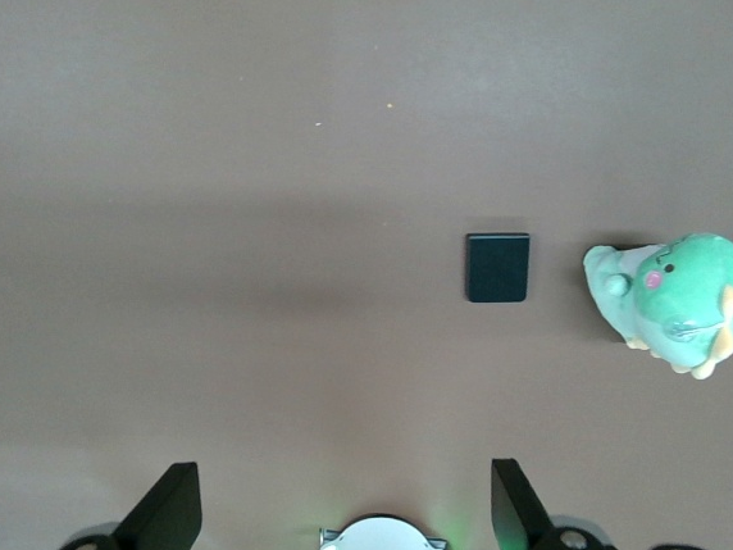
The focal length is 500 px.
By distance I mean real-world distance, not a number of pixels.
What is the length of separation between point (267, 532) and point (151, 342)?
33.7 centimetres

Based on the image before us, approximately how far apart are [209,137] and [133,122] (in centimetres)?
9.0

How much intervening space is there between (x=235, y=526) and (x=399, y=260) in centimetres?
48.3

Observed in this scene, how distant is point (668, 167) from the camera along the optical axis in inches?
21.77

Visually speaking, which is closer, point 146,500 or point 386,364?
point 146,500

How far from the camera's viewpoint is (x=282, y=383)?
667 mm

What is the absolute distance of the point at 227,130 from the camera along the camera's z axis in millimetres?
581

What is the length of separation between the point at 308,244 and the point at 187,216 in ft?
0.497

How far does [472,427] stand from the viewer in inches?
26.11

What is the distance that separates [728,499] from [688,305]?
435mm

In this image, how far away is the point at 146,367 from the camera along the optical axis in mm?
676

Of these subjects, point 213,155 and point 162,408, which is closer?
point 213,155

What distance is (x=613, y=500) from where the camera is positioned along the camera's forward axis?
67.7 centimetres

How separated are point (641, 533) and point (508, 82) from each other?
649mm

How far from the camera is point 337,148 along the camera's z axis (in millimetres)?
577

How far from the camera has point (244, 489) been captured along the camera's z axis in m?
0.720

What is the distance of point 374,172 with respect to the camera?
581mm

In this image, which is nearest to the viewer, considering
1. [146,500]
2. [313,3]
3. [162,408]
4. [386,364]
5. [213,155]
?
[146,500]

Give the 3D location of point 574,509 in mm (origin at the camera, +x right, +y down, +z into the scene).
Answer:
(297, 335, 686)

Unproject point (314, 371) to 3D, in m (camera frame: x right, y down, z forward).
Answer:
(-0.069, 0.128, 0.657)

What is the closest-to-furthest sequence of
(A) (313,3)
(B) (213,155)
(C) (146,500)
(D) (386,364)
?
(C) (146,500) → (A) (313,3) → (B) (213,155) → (D) (386,364)

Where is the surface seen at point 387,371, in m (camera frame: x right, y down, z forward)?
(0.028, 0.127, 0.649)

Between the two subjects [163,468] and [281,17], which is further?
[163,468]
